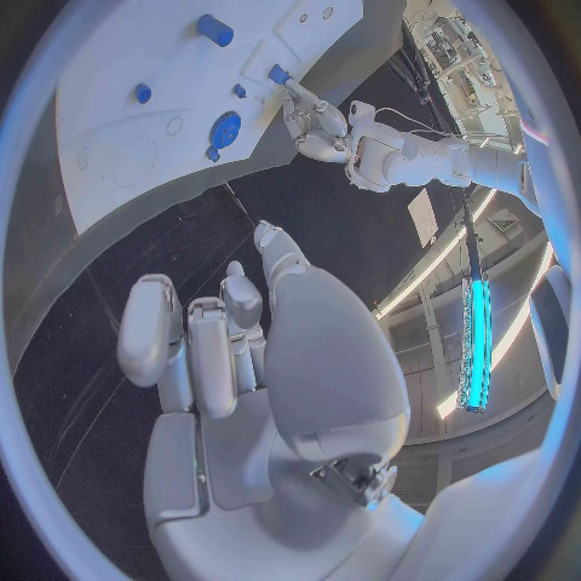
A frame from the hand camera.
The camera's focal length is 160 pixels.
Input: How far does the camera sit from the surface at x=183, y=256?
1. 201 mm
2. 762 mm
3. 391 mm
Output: 2
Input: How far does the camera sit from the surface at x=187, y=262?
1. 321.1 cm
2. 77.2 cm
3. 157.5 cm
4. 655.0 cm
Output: 2
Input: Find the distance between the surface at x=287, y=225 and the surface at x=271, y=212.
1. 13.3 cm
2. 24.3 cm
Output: 1
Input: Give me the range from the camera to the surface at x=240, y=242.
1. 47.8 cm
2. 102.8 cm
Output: 2
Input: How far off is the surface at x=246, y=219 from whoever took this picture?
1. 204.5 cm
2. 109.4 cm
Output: 2
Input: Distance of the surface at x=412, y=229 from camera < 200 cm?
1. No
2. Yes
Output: 2
